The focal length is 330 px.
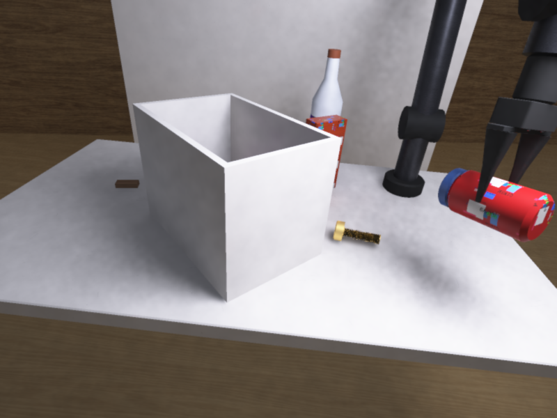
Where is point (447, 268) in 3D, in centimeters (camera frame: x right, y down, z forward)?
(30.3, 10.7, 59.9)

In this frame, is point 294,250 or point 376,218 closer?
point 294,250

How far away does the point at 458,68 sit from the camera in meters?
1.03

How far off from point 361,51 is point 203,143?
642 millimetres

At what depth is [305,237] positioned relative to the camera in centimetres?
55.2

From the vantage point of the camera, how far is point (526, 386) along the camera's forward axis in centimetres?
139.2

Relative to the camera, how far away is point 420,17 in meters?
0.97

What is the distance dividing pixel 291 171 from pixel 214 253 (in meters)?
0.16

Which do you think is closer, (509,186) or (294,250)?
(509,186)

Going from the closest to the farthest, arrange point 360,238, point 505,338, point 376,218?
point 505,338 < point 360,238 < point 376,218

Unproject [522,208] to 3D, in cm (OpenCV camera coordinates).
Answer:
(28.4, 0.0, 38.8)

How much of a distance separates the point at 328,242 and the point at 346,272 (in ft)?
0.27

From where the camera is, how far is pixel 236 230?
1.443 feet

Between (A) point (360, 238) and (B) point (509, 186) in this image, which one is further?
(A) point (360, 238)

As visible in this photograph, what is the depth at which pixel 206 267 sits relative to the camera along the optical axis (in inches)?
20.53

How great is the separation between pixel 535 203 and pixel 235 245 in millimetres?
364

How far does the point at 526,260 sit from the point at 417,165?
11.51 inches

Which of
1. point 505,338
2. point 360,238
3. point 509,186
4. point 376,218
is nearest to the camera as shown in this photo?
point 509,186

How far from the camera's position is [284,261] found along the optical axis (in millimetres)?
544

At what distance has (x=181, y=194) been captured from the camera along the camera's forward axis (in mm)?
514

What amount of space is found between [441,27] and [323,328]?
24.74 inches

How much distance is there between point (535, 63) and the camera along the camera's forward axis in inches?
14.72

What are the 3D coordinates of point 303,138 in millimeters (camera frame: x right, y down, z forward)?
(40, -114, 544)
